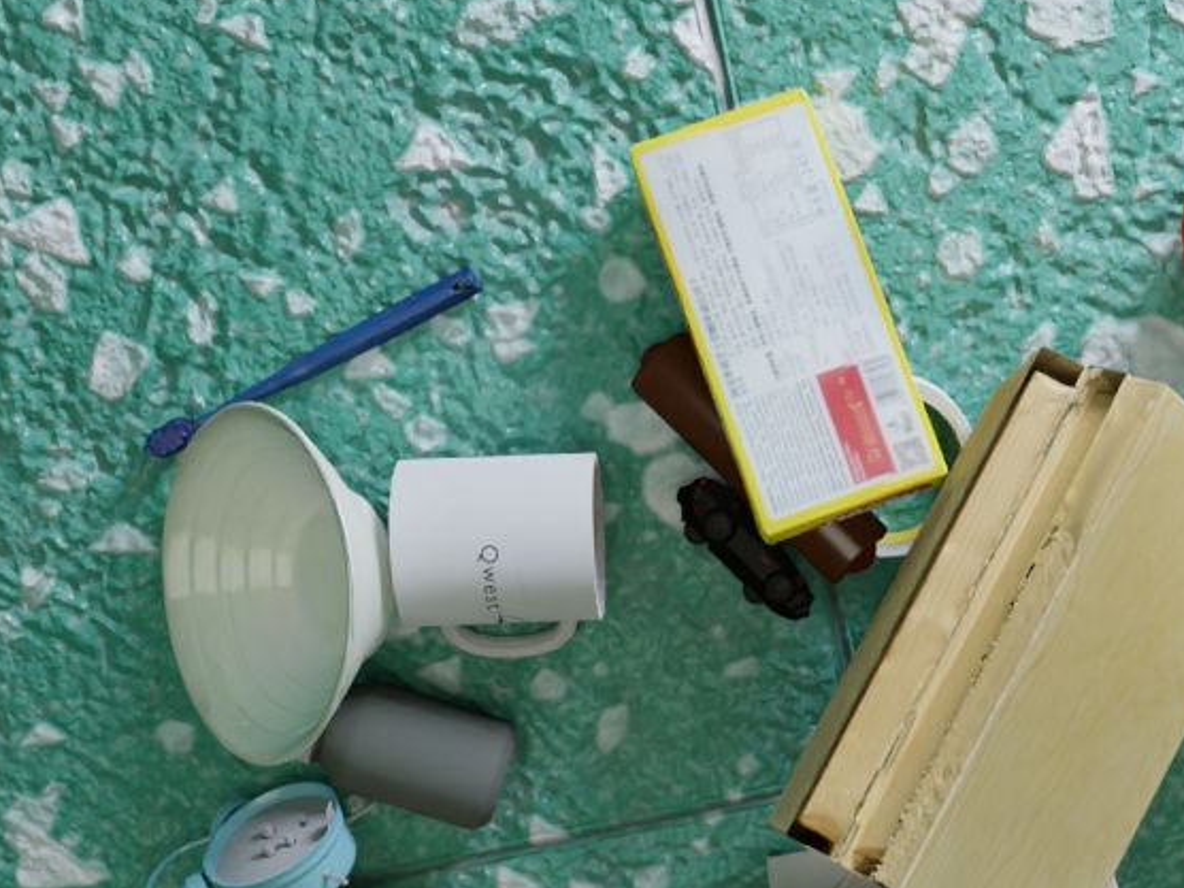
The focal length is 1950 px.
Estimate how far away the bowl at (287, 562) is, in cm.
96.4
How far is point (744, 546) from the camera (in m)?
0.98
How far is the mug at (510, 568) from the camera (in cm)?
98.2
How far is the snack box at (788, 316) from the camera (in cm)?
93.6
